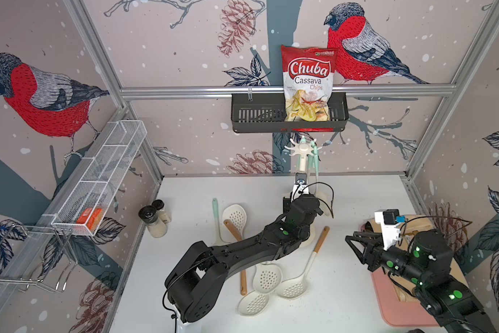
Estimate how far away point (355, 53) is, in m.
0.89
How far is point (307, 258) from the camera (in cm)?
95.7
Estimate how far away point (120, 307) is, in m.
0.87
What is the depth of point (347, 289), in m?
0.89
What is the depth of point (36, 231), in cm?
60.9
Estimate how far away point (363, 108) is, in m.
1.06
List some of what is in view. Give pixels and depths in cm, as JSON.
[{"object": "wire hook rack", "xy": [29, 256], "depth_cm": 57.3}, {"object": "black lid pepper shaker", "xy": [148, 214], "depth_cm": 95.7}, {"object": "Chuba cassava chips bag", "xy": [309, 73], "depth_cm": 83.0}, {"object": "cream salt shaker", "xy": [164, 217], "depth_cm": 103.2}, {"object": "red orange packet", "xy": [91, 217], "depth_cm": 66.8}]
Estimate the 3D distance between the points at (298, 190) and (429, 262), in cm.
34.4
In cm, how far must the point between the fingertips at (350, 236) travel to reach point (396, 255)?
13.0
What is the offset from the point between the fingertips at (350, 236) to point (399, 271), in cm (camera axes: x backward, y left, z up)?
11.3, -7.8, -6.1
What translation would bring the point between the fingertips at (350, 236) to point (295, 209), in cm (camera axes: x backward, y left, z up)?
6.5, 15.2, 7.5
